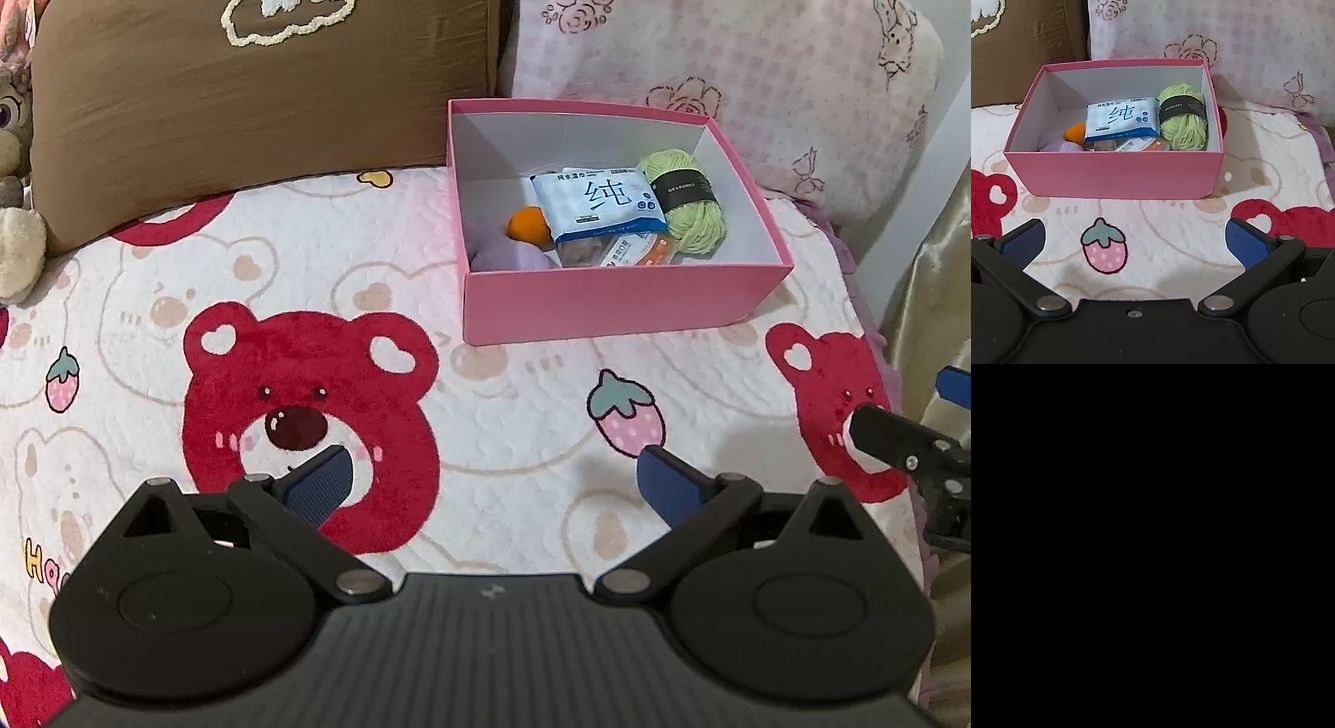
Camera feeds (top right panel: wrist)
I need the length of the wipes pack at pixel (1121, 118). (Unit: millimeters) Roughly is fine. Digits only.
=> 117
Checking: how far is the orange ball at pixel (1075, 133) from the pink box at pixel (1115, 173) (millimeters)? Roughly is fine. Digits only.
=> 132
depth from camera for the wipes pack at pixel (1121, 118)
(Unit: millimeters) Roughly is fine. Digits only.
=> 437
